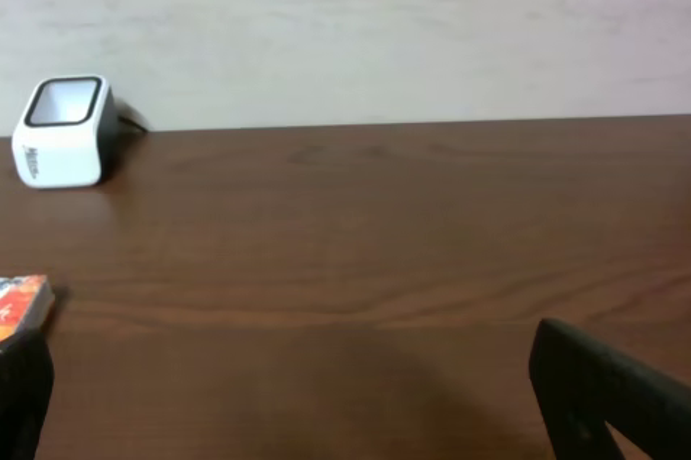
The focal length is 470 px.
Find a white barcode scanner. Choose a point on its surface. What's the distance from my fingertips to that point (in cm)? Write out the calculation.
Where the fingertips would meet: at (281, 370), depth ≈ 9.5 cm
White barcode scanner: at (63, 143), depth ≈ 47.1 cm
Forward = object depth − fingertip depth = 47.1 − 9.5 = 37.6 cm
Right of the fingertips ≈ -22.0 cm
Down from the fingertips ≈ -8.9 cm
Total distance = √(forward² + right² + down²) = √(37.6² + (-22.0)² + (-8.9)²) = 44.5 cm
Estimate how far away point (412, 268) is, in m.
0.36
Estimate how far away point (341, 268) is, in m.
0.37
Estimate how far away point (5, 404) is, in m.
0.08
